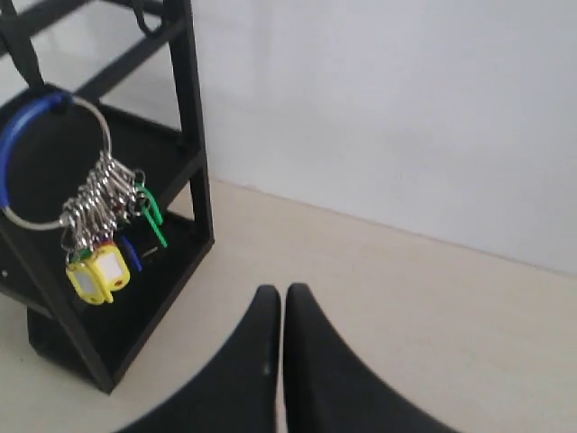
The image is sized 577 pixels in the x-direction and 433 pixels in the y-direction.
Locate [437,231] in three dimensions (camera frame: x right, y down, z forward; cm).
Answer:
(21.7, 4.8, 64.3)

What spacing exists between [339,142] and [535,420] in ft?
1.274

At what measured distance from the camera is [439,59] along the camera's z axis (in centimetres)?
45.8

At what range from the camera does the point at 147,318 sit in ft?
1.742

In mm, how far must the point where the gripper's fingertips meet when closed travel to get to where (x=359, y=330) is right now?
464

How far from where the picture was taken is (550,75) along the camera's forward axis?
1.434ft

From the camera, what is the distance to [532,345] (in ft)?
1.822

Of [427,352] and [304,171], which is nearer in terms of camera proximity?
[427,352]

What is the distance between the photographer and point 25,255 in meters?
0.299

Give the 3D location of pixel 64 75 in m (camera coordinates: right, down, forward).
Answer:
(-0.319, -0.176, 0.643)

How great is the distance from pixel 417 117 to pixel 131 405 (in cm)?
45.0

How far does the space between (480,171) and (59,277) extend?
46.5 centimetres

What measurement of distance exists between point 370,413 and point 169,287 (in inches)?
20.87

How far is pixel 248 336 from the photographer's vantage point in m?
0.087

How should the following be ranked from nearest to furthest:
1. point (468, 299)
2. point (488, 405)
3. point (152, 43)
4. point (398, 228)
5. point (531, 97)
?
point (152, 43) → point (531, 97) → point (488, 405) → point (468, 299) → point (398, 228)

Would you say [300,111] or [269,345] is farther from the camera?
[300,111]

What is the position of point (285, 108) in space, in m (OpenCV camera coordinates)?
(-0.002, -0.113, 0.563)

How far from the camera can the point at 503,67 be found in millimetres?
444

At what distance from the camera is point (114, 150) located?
48.7cm

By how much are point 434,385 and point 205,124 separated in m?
0.443

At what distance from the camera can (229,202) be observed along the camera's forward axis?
2.250 feet

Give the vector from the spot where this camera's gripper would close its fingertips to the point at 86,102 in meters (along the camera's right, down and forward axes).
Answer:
(-0.131, -0.095, 0.174)

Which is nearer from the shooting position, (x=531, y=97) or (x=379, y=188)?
(x=531, y=97)

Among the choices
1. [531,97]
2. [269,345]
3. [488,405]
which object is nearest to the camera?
[269,345]

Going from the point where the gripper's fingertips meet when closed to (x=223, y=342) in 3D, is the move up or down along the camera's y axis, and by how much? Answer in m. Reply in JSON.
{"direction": "down", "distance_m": 0.142}

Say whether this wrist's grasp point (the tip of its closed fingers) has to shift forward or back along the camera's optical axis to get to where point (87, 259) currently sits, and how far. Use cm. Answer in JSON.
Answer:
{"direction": "forward", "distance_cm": 22.5}

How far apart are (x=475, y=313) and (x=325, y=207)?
9.83 inches
